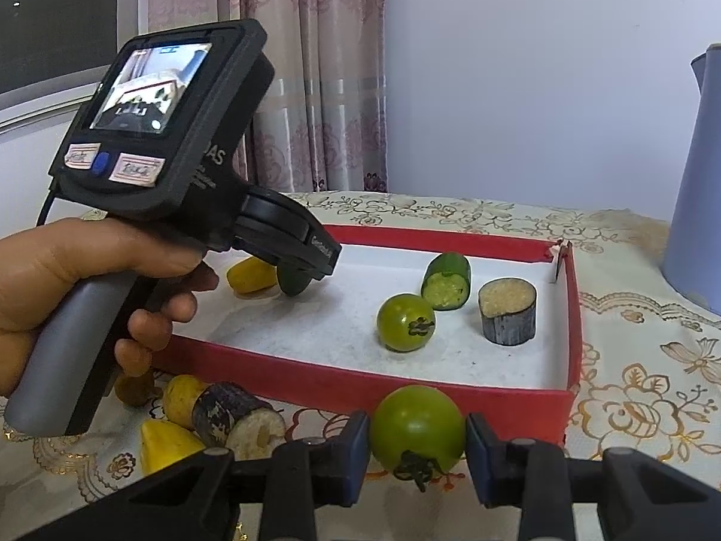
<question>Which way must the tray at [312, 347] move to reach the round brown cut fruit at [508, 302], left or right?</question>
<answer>Right</answer>
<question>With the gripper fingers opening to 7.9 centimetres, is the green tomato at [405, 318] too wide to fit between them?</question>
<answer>No</answer>
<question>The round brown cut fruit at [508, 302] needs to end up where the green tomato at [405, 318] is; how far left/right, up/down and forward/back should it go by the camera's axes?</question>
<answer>Left: 6.1 centimetres; down: 0.9 centimetres; back: 0.3 centimetres</answer>
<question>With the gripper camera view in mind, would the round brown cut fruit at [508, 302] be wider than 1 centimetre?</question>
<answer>Yes</answer>
